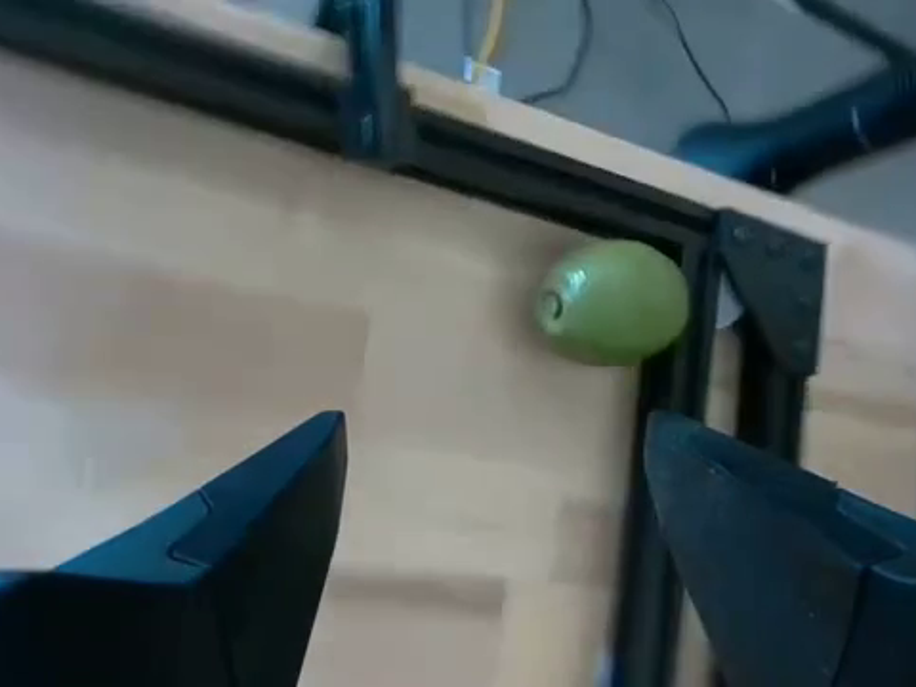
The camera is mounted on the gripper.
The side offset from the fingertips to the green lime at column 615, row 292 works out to 4.8 cm to the right.
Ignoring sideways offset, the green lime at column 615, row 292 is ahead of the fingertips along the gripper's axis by 12.1 cm.
